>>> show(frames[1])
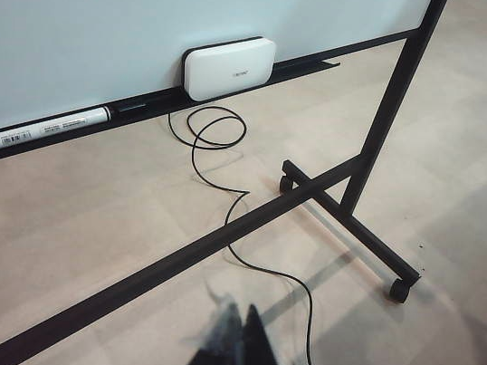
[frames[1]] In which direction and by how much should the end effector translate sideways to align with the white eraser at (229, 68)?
Left 56 millimeters
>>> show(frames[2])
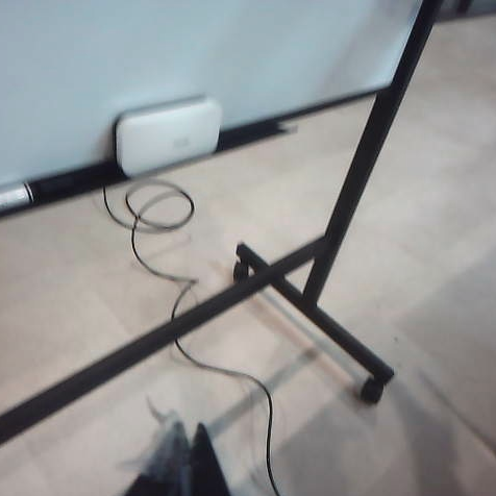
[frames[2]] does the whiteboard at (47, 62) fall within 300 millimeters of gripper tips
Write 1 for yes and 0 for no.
0
